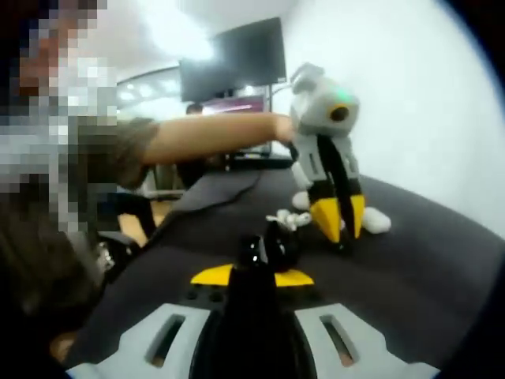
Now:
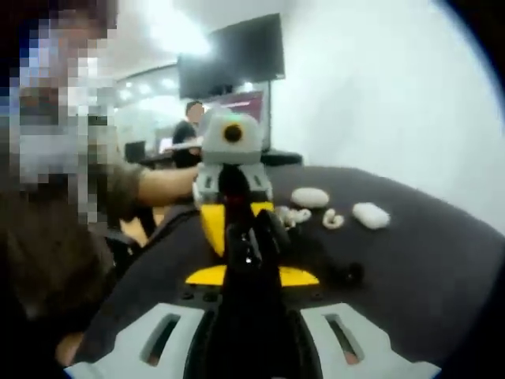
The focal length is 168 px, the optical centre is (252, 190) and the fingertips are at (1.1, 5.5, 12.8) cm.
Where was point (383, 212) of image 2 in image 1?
[384, 217]
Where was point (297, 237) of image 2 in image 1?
[298, 239]
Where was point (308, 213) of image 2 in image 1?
[309, 217]
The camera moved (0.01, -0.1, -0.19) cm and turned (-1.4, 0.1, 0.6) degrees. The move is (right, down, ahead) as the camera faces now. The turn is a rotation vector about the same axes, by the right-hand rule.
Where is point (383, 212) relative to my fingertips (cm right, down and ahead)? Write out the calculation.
Match in image 1: (384, 217)
Lens distortion: too large to triangulate
Depth ≈ 18.5 cm
Right of the camera ≈ 18.8 cm
Down from the camera ≈ 3.2 cm
Offset = (right, down, depth) - fingertips = (18.8, 3.2, 18.5) - (1.1, 5.5, 12.8) = (17.7, -2.3, 5.7) cm
If I closed now, would that point be between the fingertips? no
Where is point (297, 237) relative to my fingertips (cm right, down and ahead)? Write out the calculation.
Match in image 1: (298, 239)
Lens distortion: small
Corrected for the turn = (298, 239) rotated by (1.4, -0.1, -0.6) degrees = (298, 234)
Parallax in y = 234 - 237 = -3 px, too small to triangulate
Depth ≈ 18.4 cm
Right of the camera ≈ 5.3 cm
Down from the camera ≈ 5.5 cm
Offset = (right, down, depth) - fingertips = (5.3, 5.5, 18.4) - (1.1, 5.5, 12.8) = (4.2, 0.0, 5.6) cm
If I closed now, would that point be between the fingertips? no
